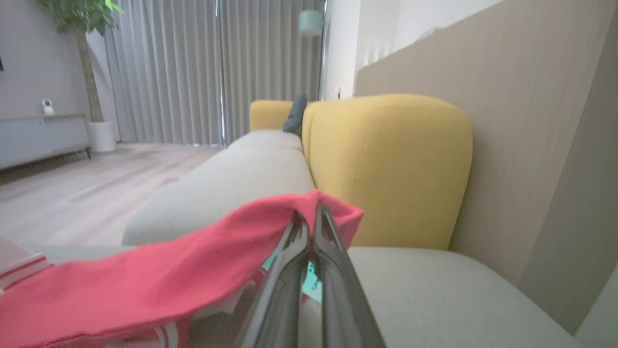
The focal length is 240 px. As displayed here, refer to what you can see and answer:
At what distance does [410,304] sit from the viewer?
33.9cm

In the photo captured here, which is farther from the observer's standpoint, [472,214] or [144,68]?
[144,68]

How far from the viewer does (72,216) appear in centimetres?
133.2

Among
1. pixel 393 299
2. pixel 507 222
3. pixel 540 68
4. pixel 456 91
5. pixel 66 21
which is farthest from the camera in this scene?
pixel 66 21

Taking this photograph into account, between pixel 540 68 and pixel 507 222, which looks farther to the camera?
pixel 507 222

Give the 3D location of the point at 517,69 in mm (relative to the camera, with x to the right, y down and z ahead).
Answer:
(430, -254, 470)

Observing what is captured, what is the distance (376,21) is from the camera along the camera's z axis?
1.625m

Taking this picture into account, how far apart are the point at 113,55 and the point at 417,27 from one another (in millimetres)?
3955

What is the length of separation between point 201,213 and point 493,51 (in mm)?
829

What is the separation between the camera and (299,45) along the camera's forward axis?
3394mm

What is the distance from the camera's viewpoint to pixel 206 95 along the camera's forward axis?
3502mm

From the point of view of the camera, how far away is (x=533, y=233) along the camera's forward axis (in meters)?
0.439

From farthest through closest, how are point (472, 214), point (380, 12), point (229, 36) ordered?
point (229, 36) > point (380, 12) > point (472, 214)

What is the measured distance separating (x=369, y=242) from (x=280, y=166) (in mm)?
659

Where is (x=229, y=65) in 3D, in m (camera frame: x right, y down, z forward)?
(-1.156, -1.837, 3.403)

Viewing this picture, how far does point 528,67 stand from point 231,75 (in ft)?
12.102

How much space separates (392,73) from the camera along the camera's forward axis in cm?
109.0

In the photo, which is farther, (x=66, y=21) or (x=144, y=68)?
(x=144, y=68)

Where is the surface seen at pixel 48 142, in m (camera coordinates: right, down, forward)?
(-2.385, -0.460, 2.056)

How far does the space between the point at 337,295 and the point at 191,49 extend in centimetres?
415.6

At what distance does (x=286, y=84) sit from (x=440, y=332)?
3.762 meters

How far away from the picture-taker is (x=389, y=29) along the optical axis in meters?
1.642

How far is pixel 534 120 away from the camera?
0.438 m
